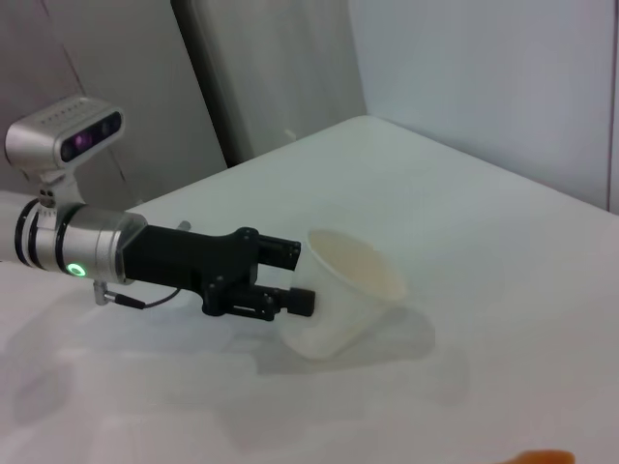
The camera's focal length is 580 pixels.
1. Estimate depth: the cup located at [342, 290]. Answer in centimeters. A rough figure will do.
About 43 cm.
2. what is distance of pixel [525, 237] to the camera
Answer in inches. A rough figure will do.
About 22 in.
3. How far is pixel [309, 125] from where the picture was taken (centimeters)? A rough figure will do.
About 118 cm.
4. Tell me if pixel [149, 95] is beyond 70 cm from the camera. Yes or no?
Yes.
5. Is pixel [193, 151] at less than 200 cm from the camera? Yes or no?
Yes.
